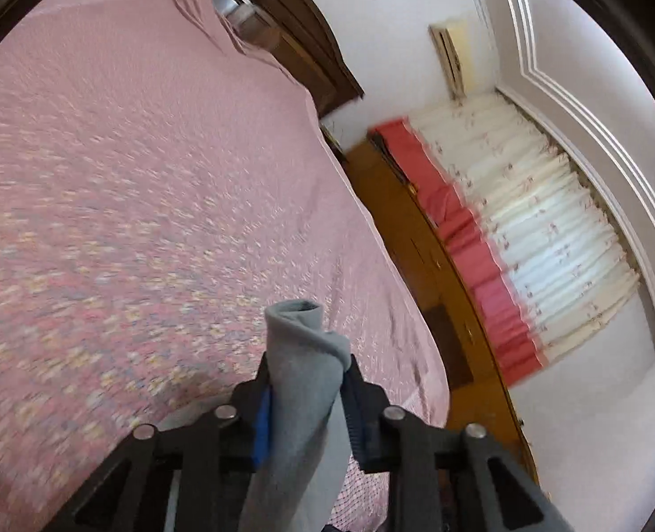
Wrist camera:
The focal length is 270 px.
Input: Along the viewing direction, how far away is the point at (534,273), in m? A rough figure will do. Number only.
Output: 1.9
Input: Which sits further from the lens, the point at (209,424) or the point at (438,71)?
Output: point at (438,71)
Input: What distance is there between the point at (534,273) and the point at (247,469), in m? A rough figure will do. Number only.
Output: 2.6
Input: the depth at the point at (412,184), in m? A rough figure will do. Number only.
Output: 2.5
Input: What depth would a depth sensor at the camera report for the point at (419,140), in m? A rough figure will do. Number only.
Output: 2.7
